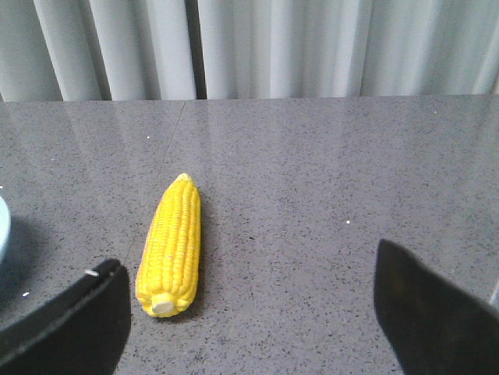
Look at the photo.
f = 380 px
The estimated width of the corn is 4.8 cm.
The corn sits 29.8 cm from the camera.
